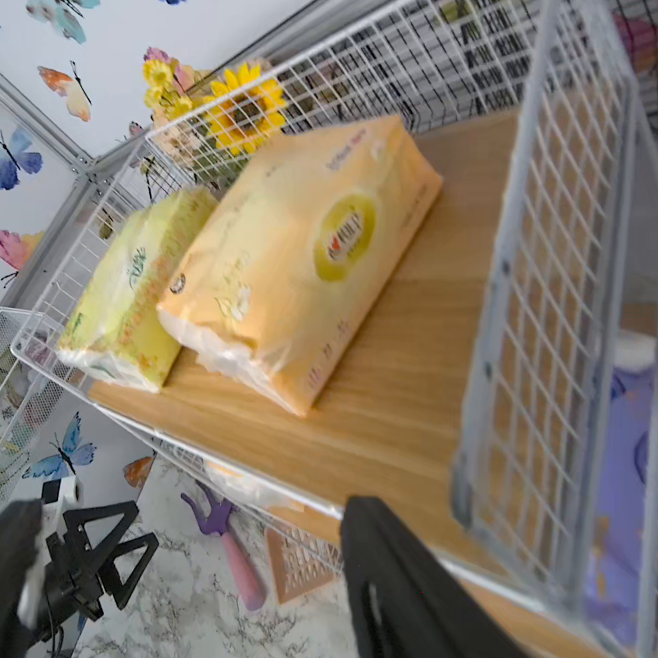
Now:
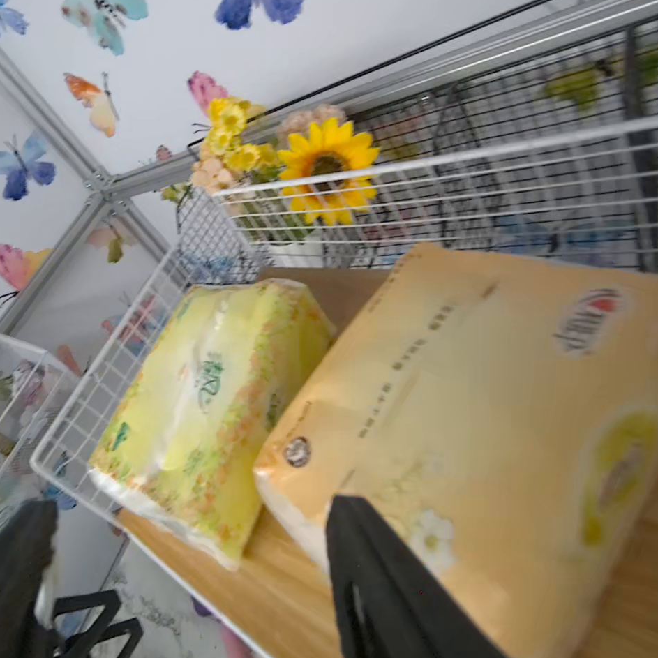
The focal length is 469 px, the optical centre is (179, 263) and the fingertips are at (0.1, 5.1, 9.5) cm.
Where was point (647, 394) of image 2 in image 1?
[361, 183]
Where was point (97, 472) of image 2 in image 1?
[61, 351]
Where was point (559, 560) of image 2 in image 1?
[303, 286]
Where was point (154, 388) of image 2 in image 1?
[100, 284]
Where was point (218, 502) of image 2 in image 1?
[134, 337]
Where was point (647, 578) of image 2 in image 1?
[389, 311]
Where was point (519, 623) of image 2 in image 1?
[273, 327]
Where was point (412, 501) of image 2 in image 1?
[234, 285]
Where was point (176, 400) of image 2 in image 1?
[115, 287]
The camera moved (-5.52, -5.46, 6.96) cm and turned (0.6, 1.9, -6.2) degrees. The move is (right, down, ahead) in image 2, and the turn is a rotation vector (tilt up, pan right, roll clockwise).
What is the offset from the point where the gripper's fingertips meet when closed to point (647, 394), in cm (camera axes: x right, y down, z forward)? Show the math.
Same point in image 1: (361, 183)
Lens distortion: small
Corrected for the turn = (361, 183) rotated by (-0.6, -1.9, 6.2) degrees = (350, 208)
Disparity in x = 350 - 647 = -297 px
Pixels from centre = 350 - 179 = 171 px
Depth = (focal length · move right - pixels from centre · move ahead) / disparity = (469 · (-5.52) - 171 · 6.96) / (-297) = (-2588.88 - 1190.16) / (-297) = -3779.04 / (-297) = 12.7 cm
Right of the camera ≈ 12.7 cm
Down from the camera ≈ 3.3 cm
Offset = (right, down, depth) - fingertips = (12.7, 3.3, 12.7) - (0.1, 5.1, 9.5) = (12.6, -1.8, 3.2) cm
Would the fingertips close on that exact spot? no
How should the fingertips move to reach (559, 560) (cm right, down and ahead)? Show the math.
Same point in image 1: (303, 286)
Lens distortion: small
Corrected for the turn = (303, 286) rotated by (-0.6, -1.9, 6.2) degrees = (283, 303)
Disparity in x = 283 - 559 = -276 px
Pixels from centre = 283 - 179 = 104 px
Depth = (focal length · move right - pixels from centre · move ahead) / disparity = (469 · (-5.52) - 104 · 6.96) / (-276) = (-2588.88 - 723.84) / (-276) = -3312.72 / (-276) = 12.0 cm
Right of the camera ≈ 9.8 cm
Down from the camera ≈ 7.1 cm
Offset = (right, down, depth) - fingertips = (9.8, 7.1, 12.0) - (0.1, 5.1, 9.5) = (9.7, 2.0, 2.5) cm
Would the fingertips close on that exact spot? no
